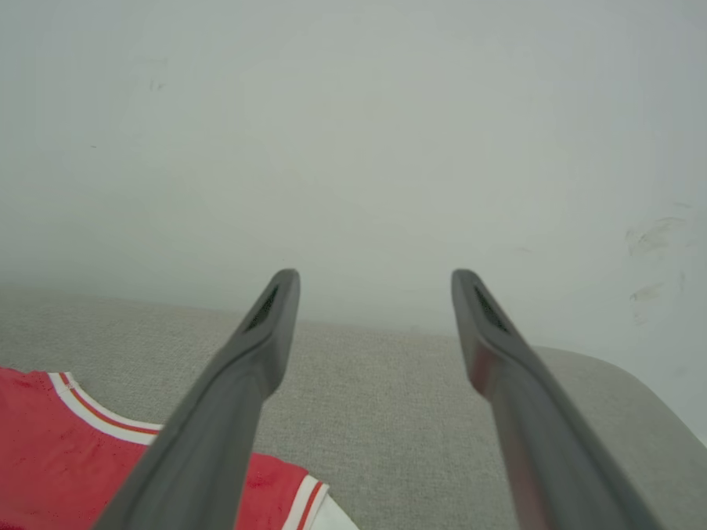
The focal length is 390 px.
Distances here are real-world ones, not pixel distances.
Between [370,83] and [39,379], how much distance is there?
473mm

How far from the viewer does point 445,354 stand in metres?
0.422

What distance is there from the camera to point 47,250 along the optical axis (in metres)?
0.649

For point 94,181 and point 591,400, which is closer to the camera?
point 591,400

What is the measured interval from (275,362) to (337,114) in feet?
1.614

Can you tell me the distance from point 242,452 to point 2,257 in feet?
2.726

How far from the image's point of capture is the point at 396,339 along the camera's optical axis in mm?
447

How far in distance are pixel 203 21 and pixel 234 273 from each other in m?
0.357

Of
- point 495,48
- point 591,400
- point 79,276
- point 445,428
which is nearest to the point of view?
point 445,428

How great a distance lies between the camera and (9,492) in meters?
0.236

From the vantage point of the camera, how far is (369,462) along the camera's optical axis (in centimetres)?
27.9

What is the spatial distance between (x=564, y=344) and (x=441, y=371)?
34.6 centimetres

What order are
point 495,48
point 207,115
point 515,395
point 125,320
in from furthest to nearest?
point 207,115 > point 495,48 > point 125,320 > point 515,395

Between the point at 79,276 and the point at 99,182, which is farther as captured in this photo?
the point at 79,276

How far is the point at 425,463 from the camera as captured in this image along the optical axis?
0.282m

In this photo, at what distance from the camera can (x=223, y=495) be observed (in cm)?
6.5

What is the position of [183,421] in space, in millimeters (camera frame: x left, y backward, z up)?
(29, -67, -27)

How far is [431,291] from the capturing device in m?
0.605

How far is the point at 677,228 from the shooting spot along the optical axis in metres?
0.530

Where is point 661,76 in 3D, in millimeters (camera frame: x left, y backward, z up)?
(-399, -462, 245)

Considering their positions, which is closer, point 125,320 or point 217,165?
point 125,320

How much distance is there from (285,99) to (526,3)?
32.9 cm

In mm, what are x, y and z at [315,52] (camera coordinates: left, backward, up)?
(49, -497, 279)
